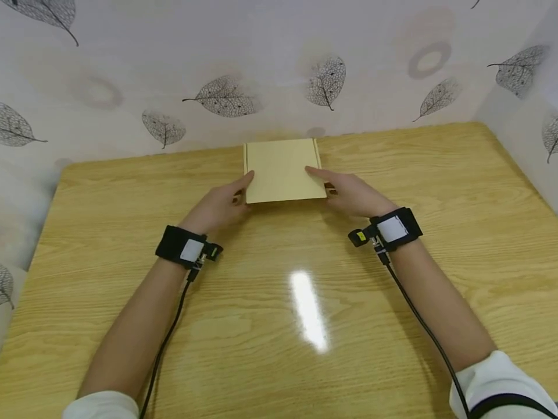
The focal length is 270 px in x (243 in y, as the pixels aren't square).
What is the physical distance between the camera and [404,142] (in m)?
0.630

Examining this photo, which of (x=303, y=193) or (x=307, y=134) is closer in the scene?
(x=303, y=193)

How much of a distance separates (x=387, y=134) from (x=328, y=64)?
0.844 ft

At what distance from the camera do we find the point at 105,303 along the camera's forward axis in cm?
46.5

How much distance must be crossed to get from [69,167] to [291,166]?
49.7cm

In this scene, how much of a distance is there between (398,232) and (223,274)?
0.299 m

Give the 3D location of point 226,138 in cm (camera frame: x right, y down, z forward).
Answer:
(-11.7, -17.4, 61.5)

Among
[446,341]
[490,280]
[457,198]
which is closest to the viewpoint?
[446,341]

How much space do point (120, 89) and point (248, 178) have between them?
26.5cm

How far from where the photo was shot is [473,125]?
2.060 feet

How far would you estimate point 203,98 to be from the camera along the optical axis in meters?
0.501

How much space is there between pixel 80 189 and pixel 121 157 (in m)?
0.114

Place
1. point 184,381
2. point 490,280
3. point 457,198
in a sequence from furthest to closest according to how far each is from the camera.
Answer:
point 457,198 → point 490,280 → point 184,381

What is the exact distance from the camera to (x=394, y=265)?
0.401 metres

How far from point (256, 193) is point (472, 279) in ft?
1.347

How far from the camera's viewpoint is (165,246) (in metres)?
0.392

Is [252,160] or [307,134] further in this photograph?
[307,134]

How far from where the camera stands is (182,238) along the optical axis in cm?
38.7

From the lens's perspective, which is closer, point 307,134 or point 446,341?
point 446,341

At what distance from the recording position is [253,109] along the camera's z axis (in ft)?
1.795

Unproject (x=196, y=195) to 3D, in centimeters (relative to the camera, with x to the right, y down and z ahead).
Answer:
(-17.5, -3.3, 58.5)

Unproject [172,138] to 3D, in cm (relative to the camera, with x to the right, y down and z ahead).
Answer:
(-22.6, -16.7, 59.1)

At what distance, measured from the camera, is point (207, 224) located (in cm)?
42.0
